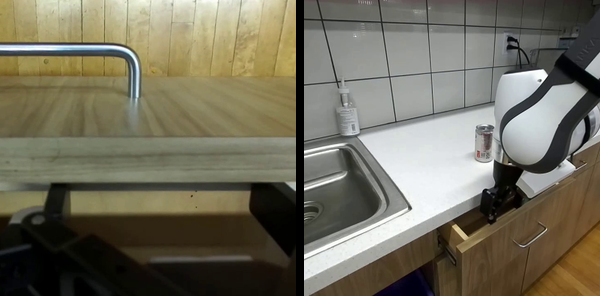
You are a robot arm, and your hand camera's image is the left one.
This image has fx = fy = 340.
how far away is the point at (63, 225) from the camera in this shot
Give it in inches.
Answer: The camera is 4.4in from the point at (63, 225).
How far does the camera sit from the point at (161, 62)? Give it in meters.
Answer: It's 0.932m away.
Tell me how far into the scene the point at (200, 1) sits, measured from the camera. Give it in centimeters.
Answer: Maybe 89.3cm.
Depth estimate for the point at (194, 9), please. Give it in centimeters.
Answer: 89.7cm, roughly.
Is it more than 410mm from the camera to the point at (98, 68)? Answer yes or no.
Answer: yes
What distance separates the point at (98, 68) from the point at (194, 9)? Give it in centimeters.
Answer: Roughly 28.3cm in a straight line.
